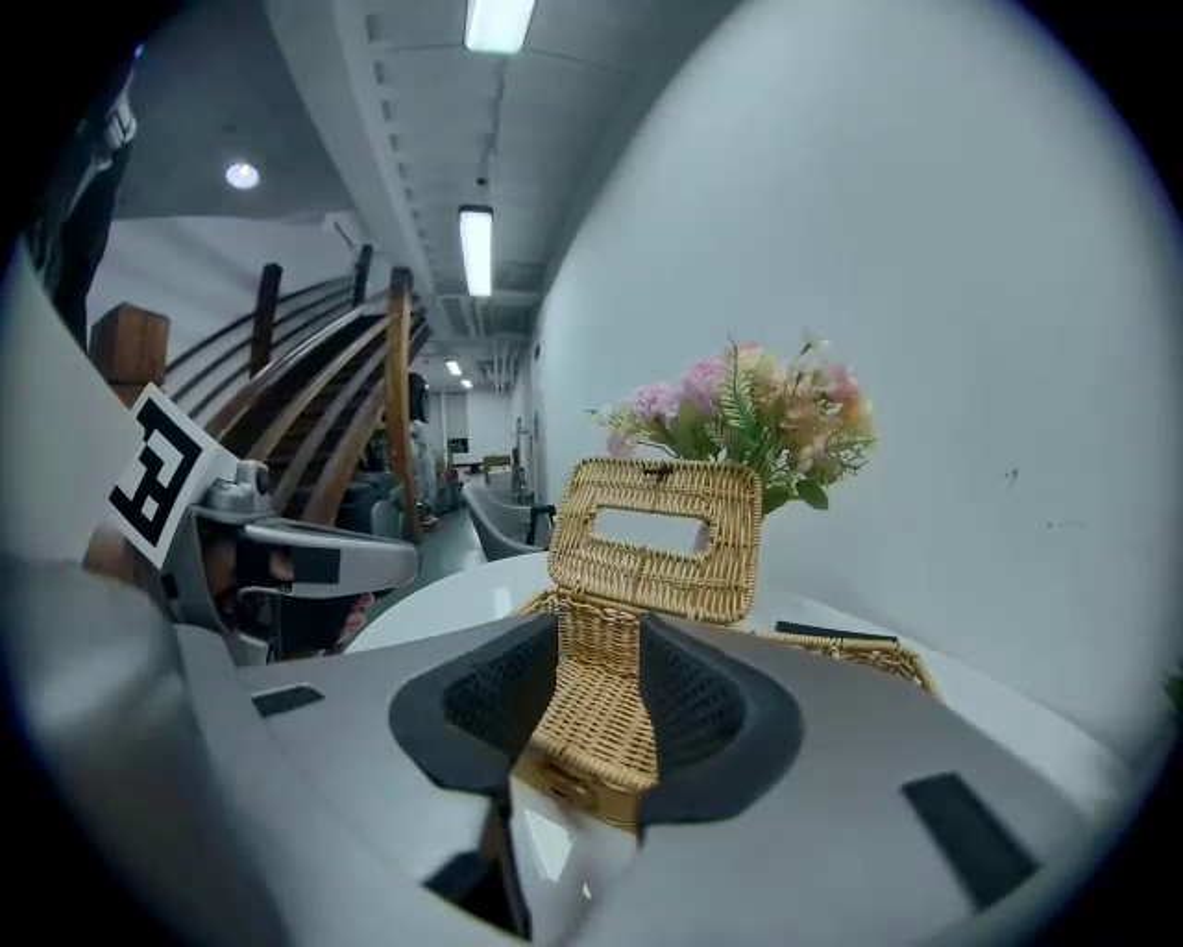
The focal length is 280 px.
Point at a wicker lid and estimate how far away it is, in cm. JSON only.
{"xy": [712, 583], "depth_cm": 20.1}
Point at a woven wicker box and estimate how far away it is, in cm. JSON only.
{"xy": [610, 587], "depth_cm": 23.0}
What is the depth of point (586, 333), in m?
1.361
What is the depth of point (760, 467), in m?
0.229
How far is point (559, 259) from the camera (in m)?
1.967
